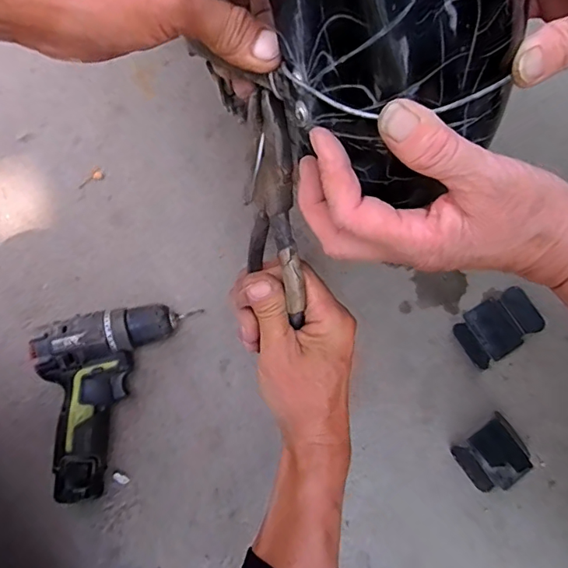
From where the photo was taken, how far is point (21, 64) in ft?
1.926

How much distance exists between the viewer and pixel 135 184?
0.567 metres

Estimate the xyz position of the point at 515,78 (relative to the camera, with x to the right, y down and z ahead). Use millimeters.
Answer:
(107, -95, 225)

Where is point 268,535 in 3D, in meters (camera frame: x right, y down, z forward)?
(-0.011, 0.176, 0.340)

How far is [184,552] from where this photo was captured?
496 millimetres

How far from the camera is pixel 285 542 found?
326 mm

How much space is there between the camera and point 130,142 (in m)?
0.574

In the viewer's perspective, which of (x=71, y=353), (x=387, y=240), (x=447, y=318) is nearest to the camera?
(x=387, y=240)

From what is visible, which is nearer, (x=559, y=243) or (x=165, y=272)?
(x=559, y=243)

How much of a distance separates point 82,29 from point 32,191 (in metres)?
0.405

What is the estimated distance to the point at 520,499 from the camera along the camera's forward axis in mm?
508

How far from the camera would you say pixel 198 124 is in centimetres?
57.4

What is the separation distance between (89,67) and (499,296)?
0.550m

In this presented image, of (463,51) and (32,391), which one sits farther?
(32,391)

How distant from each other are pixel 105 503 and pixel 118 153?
38.8 cm

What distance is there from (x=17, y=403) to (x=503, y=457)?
50.9 centimetres

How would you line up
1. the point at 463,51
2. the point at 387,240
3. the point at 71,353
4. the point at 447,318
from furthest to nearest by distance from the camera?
1. the point at 447,318
2. the point at 71,353
3. the point at 387,240
4. the point at 463,51

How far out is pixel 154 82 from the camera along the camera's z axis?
58.5 centimetres

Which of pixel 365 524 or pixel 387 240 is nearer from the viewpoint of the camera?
pixel 387 240

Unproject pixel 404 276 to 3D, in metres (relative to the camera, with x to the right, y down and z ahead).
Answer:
(0.136, -0.008, 0.547)

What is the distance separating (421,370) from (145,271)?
12.79 inches

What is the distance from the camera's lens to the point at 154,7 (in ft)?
0.694

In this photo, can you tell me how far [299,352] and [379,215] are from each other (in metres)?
0.128
